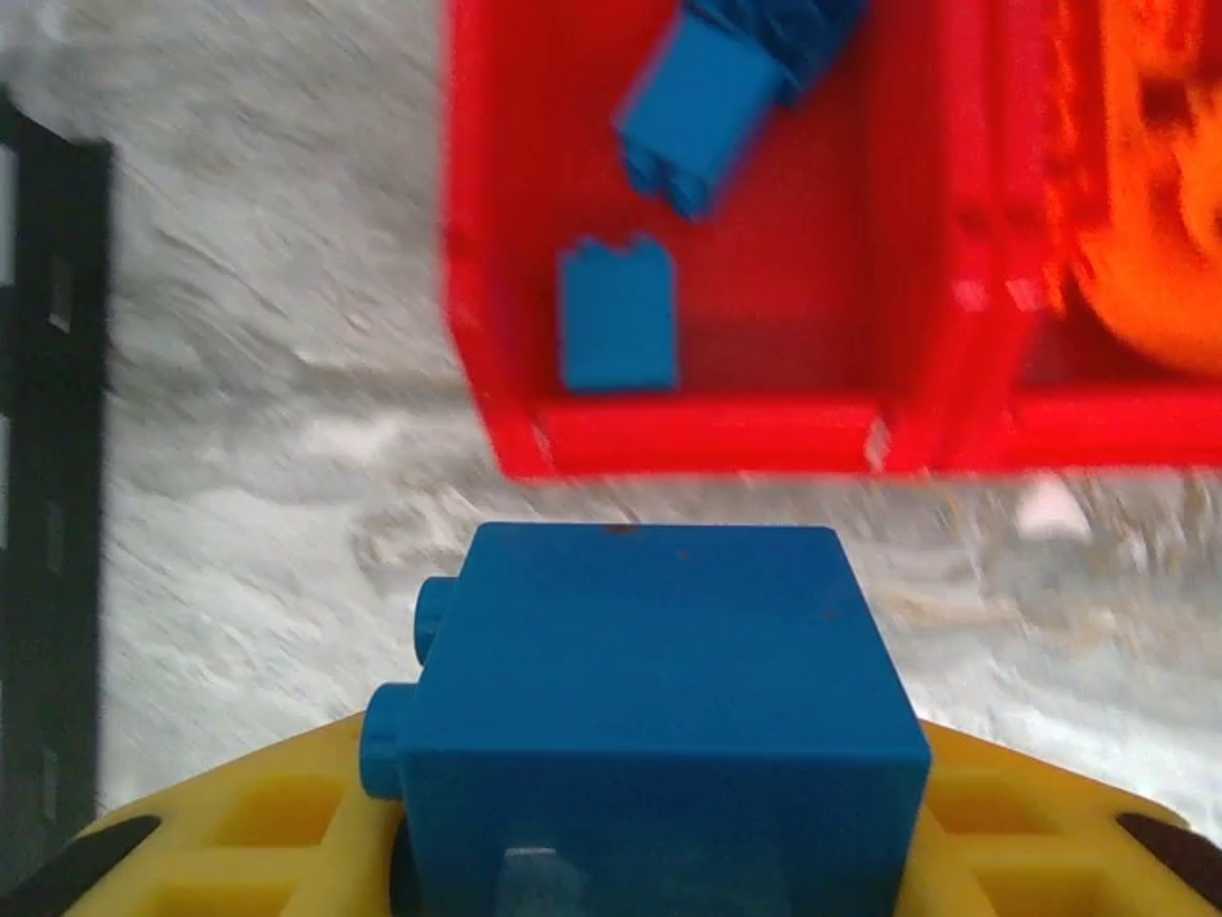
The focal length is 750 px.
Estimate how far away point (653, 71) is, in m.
0.21
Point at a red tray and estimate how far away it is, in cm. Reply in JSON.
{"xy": [867, 329], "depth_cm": 23.3}
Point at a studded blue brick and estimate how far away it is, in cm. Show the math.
Pixel: (694, 113)
Edges: (636, 82), (748, 148)
Size in pixels = sqrt((748 - 636)^2 + (148 - 82)^2) = 130 px
Actual size ≈ 3.7 cm
Distance = focal length * actual size / size in pixels = 750 * 3.7 / 130 = 21.3 cm
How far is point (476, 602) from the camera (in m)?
0.07
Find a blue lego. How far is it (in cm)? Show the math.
Pixel: (655, 721)
Edges: (365, 720), (915, 720)
Size in pixels = 915 - 365 = 550 px
Actual size ≈ 4.4 cm
Distance = focal length * actual size / size in pixels = 750 * 4.4 / 550 = 6.0 cm
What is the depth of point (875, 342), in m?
0.22
